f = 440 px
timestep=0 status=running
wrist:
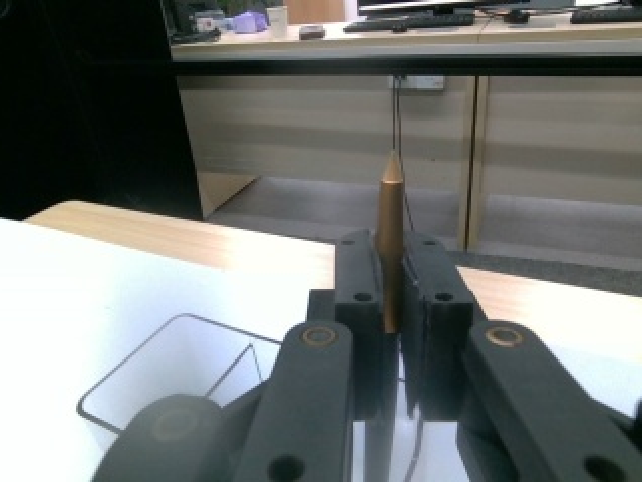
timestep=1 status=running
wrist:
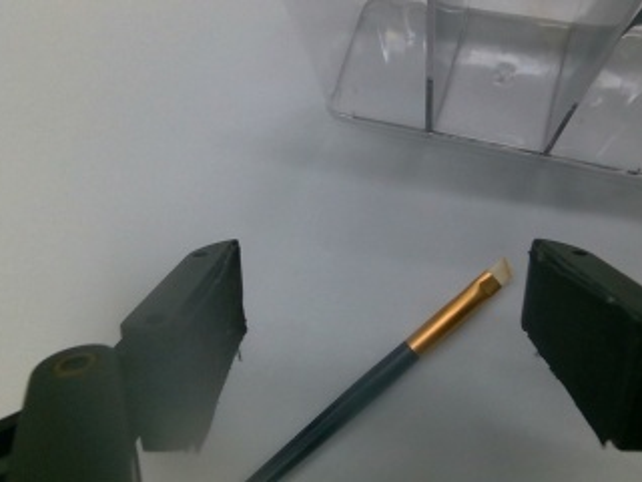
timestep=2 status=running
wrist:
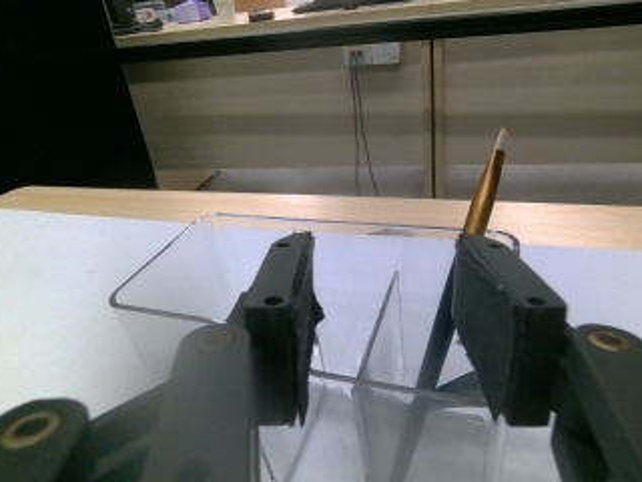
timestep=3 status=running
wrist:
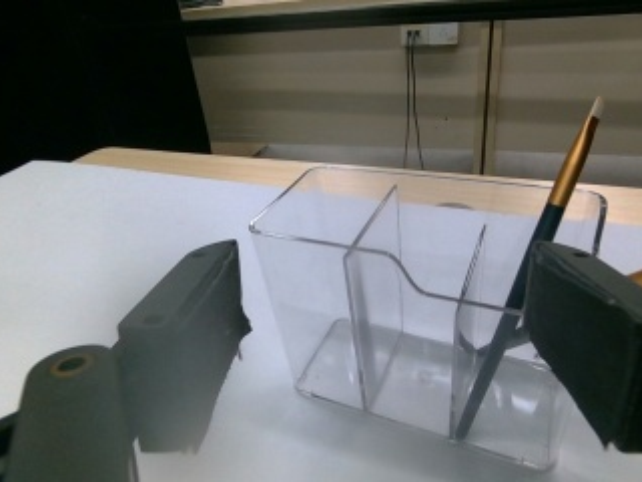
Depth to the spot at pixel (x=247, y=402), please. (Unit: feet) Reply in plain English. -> The depth of the spot at pixel (x=247, y=402) is 0.7 ft.
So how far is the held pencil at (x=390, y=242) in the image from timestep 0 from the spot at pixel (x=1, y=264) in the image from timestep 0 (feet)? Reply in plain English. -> The segment joining the held pencil at (x=390, y=242) in the image from timestep 0 and the spot at pixel (x=1, y=264) in the image from timestep 0 has a length of 1.8 ft.
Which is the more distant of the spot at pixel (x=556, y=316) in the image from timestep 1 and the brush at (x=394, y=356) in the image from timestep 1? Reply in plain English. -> Looking at the spot at pixel (x=556, y=316) in the image from timestep 1 and the brush at (x=394, y=356) in the image from timestep 1, the one further back is the brush at (x=394, y=356) in the image from timestep 1.
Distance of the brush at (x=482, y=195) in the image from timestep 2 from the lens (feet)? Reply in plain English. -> Along the camera's viewing axis, the brush at (x=482, y=195) in the image from timestep 2 is 0.4 ft out.
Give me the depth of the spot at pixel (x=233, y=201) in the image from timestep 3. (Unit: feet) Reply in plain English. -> The z-distance from the camera to the spot at pixel (x=233, y=201) in the image from timestep 3 is 1.4 ft.
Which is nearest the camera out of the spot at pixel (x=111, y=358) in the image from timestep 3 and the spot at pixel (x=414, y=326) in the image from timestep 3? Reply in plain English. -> Of the spot at pixel (x=111, y=358) in the image from timestep 3 and the spot at pixel (x=414, y=326) in the image from timestep 3, the one in front from the camera's view is the spot at pixel (x=111, y=358) in the image from timestep 3.
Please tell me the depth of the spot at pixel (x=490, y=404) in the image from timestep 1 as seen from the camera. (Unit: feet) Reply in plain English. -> From where the picture was taken, the spot at pixel (x=490, y=404) in the image from timestep 1 is about 0.4 ft away.
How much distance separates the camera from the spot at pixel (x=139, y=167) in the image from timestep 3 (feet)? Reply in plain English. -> The spot at pixel (x=139, y=167) in the image from timestep 3 is at a depth of 1.9 ft.
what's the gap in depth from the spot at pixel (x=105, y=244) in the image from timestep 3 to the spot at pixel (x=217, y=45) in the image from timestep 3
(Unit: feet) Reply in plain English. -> From the camera, the spot at pixel (x=217, y=45) in the image from timestep 3 is more distant than the spot at pixel (x=105, y=244) in the image from timestep 3 by 4.1 ft.
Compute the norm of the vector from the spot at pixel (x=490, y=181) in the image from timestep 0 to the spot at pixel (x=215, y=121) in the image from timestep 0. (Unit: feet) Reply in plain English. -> Measured point to point, the spot at pixel (x=490, y=181) in the image from timestep 0 and the spot at pixel (x=215, y=121) in the image from timestep 0 are 3.5 ft apart.
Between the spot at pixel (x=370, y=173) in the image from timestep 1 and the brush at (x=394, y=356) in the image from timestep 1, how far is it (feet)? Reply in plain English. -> Going straight from the brush at (x=394, y=356) in the image from timestep 1 to the spot at pixel (x=370, y=173) in the image from timestep 1 covers 0.2 ft.
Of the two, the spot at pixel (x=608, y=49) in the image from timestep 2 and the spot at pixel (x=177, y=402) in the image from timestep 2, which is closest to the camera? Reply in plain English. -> Out of the spot at pixel (x=608, y=49) in the image from timestep 2 and the spot at pixel (x=177, y=402) in the image from timestep 2, closest to the camera is the spot at pixel (x=177, y=402) in the image from timestep 2.
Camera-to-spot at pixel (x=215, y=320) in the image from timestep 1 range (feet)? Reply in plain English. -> The z-distance from the camera to the spot at pixel (x=215, y=320) in the image from timestep 1 is 0.3 ft.
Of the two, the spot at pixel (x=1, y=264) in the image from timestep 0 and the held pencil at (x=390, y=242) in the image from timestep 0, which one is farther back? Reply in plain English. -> Of the spot at pixel (x=1, y=264) in the image from timestep 0 and the held pencil at (x=390, y=242) in the image from timestep 0, the camera is farther from the spot at pixel (x=1, y=264) in the image from timestep 0.
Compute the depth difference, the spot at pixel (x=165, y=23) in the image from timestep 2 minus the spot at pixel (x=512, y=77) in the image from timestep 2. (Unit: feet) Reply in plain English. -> From the viewpoint, the spot at pixel (x=165, y=23) in the image from timestep 2 is farther than the spot at pixel (x=512, y=77) in the image from timestep 2 by approximately 2.0 ft.
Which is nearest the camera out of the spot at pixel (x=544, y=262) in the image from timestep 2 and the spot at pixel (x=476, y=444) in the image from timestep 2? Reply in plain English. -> Of the spot at pixel (x=476, y=444) in the image from timestep 2 and the spot at pixel (x=544, y=262) in the image from timestep 2, the one nearer the lens is the spot at pixel (x=476, y=444) in the image from timestep 2.
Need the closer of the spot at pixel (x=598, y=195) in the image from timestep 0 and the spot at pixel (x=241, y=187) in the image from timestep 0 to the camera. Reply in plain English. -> Of the two, the spot at pixel (x=598, y=195) in the image from timestep 0 and the spot at pixel (x=241, y=187) in the image from timestep 0, the one nearest the camera is the spot at pixel (x=598, y=195) in the image from timestep 0.
